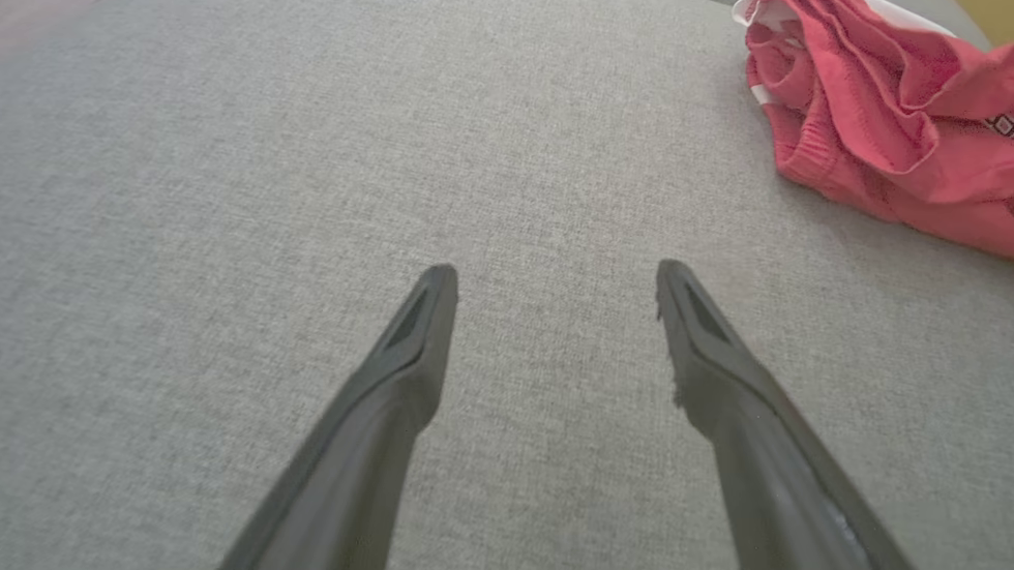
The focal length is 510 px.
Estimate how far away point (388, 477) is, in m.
0.070
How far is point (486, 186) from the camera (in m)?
0.194
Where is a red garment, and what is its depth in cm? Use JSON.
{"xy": [956, 138], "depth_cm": 19.7}
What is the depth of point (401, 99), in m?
0.218
